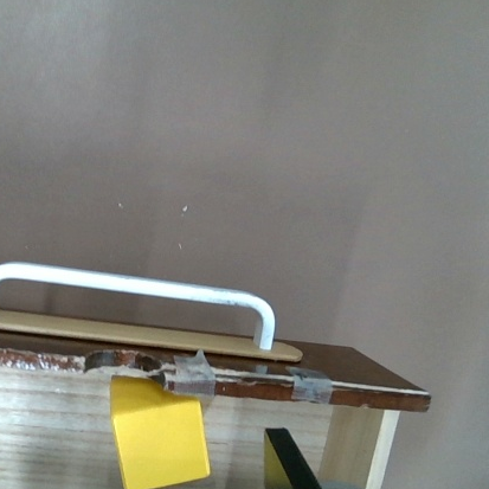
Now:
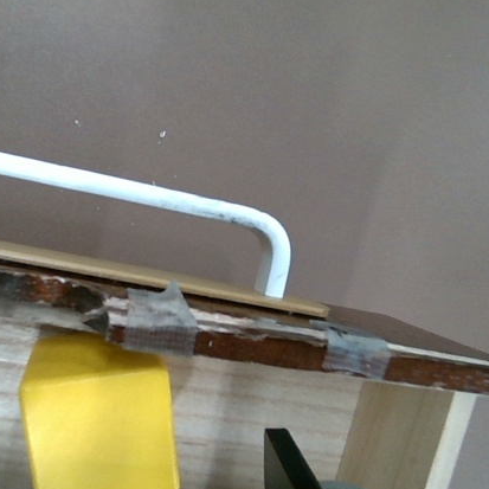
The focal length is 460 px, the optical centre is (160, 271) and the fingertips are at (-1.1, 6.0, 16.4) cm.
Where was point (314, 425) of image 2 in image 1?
[302, 427]
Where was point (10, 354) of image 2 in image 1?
[93, 389]
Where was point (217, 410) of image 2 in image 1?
[233, 419]
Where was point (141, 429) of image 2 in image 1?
[185, 438]
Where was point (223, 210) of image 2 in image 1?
[229, 298]
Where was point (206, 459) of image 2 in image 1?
[228, 453]
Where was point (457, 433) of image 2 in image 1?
[389, 432]
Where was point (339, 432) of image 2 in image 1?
[321, 431]
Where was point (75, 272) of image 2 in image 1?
[140, 345]
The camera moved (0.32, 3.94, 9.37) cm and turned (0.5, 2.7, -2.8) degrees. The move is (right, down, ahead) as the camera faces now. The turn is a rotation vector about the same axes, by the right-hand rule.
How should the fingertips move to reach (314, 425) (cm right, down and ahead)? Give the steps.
Match in image 1: (302, 427)
Lens distortion: small
Without the rotation = (302, 427) rotated by (-0.5, -2.7, 2.8) degrees = (271, 436)
Disparity in x = 271 - 314 = -43 px
Pixels from centre = 271 - 160 = 111 px
Depth = (focal length * move right - pixels from centre * move ahead) / disparity = (460 * 0.32 - 111 * 9.37) / (-43) = (147.2 - 1040.07) / (-43) = -892.87 / (-43) = 20.8 cm
Right of the camera = (x - centre x) * depth / focal length = (314 - 160) * 20.8 / 460 = 7.0 cm
Down from the camera = (y - centre y) * depth / focal length = (425 - 271) * 20.8 / 460 = 7.0 cm
From the fingertips = (right, down, depth) - fingertips = (7.0, 7.0, 20.8) - (-1.1, 6.0, 16.4) = (8.1, 1.0, 4.4) cm
Between the fingers? no
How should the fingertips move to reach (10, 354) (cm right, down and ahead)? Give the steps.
Match in image 1: (93, 389)
Lens distortion: small
Without the rotation = (93, 389) rotated by (-0.5, -2.7, 2.8) degrees = (65, 390)
Disparity in x = 65 - 10 = 55 px
Pixels from centre = 65 - 160 = -95 px
Depth = (focal length * move right - pixels from centre * move ahead) / disparity = (460 * 0.32 - (-95) * 9.37) / 55 = (147.2 - (-890.15)) / 55 = 1037.35 / 55 = 18.9 cm
Right of the camera = (x - centre x) * depth / focal length = (10 - 160) * 18.9 / 460 = -6.2 cm
Down from the camera = (y - centre y) * depth / focal length = (354 - 271) * 18.9 / 460 = 3.4 cm
From the fingertips = (right, down, depth) - fingertips = (-6.2, 3.4, 18.9) - (-1.1, 6.0, 16.4) = (-5.1, -2.6, 2.5) cm
Between the fingers? no
